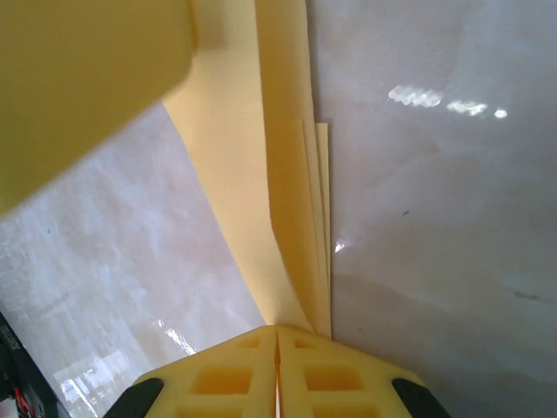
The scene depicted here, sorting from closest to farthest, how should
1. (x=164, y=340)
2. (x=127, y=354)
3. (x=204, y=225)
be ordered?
(x=204, y=225) < (x=164, y=340) < (x=127, y=354)

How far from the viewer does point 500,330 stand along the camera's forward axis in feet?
0.191

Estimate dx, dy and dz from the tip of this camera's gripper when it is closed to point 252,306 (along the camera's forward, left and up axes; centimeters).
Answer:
(0.5, 0.8, 0.8)

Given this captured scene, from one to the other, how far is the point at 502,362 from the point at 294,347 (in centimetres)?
4.0

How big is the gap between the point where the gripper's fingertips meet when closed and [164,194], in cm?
6.0

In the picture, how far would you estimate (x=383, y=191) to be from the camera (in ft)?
0.216

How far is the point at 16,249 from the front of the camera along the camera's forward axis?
254mm

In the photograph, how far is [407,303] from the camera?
0.068m

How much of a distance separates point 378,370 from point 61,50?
71mm

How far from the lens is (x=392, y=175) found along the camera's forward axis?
0.064 metres

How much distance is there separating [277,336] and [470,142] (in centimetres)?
5.8

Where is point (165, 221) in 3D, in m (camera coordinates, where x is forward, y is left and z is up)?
(0.116, 0.038, -0.003)

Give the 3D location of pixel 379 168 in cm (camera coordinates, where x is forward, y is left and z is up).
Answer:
(6.5, -1.9, 0.8)

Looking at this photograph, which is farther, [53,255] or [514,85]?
[53,255]

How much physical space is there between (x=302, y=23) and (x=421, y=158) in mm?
34

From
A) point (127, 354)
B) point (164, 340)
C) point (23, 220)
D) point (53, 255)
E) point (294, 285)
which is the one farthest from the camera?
point (23, 220)

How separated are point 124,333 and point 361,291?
13.3 cm

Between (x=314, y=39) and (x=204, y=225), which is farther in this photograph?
(x=204, y=225)

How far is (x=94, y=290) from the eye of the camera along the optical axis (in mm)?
174

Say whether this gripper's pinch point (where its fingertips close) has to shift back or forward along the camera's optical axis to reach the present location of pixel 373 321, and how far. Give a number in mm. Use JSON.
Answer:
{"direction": "back", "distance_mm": 19}

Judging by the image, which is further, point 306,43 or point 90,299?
point 90,299

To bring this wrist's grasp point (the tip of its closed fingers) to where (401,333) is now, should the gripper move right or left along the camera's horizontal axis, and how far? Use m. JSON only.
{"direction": "right", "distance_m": 0.025}

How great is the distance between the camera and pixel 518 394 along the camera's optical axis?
5.9 centimetres

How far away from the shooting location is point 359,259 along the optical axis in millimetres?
73

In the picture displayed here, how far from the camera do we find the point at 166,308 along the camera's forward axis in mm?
130

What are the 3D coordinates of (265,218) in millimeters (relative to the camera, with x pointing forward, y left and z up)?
(80, 3, -1)
